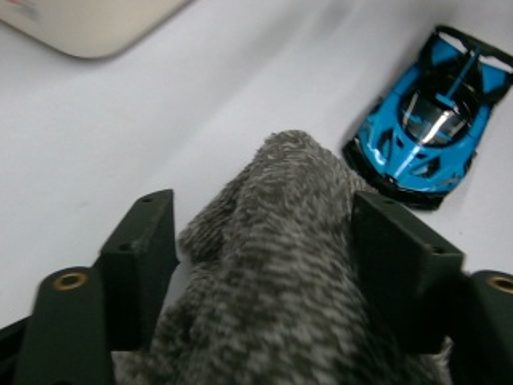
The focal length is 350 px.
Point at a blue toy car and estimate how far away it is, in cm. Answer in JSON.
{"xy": [411, 149], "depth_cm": 20.6}
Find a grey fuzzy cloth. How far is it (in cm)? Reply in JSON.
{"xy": [268, 323], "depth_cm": 7.4}
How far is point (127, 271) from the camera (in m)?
0.071
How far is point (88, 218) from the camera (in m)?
0.184
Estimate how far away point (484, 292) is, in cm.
6.2
